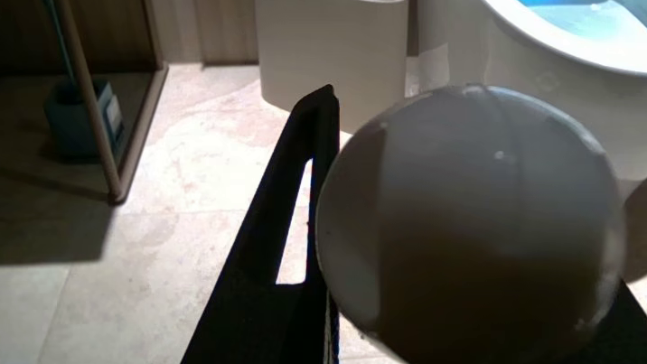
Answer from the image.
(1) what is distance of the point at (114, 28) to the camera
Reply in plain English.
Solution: About 134.2cm.
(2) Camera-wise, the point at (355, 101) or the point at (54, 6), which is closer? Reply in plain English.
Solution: Pretty sure it's the point at (54, 6).
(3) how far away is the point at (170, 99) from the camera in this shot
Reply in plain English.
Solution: Somewhere near 131.2cm.
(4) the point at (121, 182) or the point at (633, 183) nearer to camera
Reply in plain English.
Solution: the point at (633, 183)
